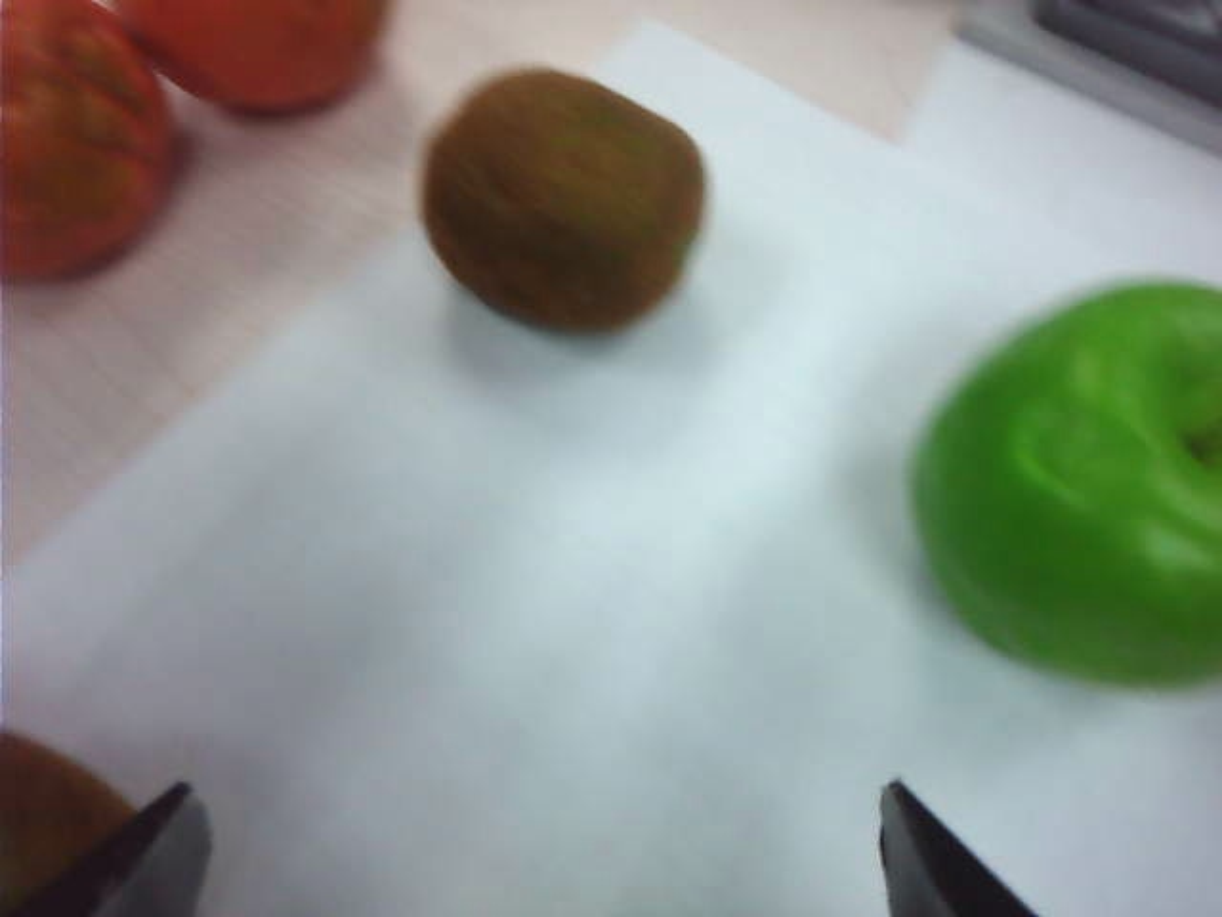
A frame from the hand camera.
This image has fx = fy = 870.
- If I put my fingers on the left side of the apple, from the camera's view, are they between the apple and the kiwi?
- Yes.
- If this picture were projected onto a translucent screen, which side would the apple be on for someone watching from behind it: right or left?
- Left.
